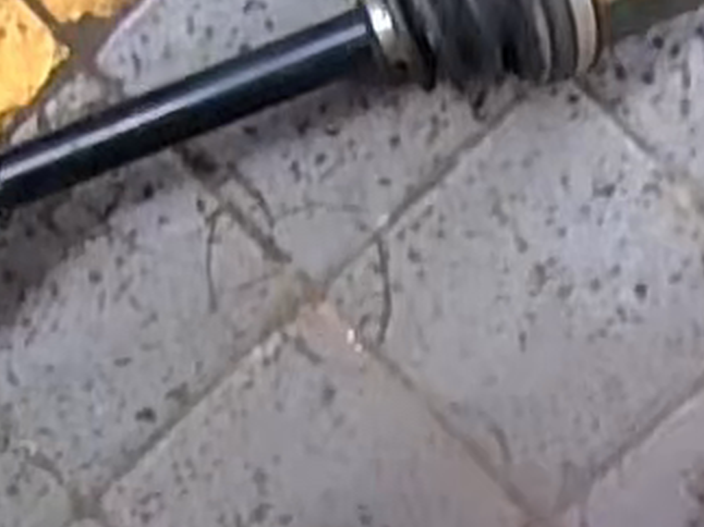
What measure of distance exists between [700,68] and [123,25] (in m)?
0.261

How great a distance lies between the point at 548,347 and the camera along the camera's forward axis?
1.948ft

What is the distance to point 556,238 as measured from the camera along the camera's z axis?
1.917 feet

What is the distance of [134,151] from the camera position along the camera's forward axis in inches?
21.11

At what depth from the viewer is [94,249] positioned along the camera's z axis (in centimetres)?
58.9

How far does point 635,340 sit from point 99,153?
25.8 centimetres

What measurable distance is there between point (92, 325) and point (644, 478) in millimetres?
267

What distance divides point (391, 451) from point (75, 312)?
163 mm

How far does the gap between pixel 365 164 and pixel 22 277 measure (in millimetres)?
169

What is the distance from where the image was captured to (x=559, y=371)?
59.6 centimetres

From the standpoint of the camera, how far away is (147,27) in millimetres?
573

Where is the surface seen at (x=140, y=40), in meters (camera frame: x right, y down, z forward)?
(-0.097, -0.103, 0.574)

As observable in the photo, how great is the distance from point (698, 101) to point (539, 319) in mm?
121

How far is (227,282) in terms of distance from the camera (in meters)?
0.595

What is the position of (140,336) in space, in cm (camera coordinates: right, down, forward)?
(-10.0, 3.4, 59.9)

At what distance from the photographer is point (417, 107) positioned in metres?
0.575

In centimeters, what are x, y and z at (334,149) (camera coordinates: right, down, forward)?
(-0.8, -5.2, 57.9)

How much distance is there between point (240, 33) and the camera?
1.876 feet
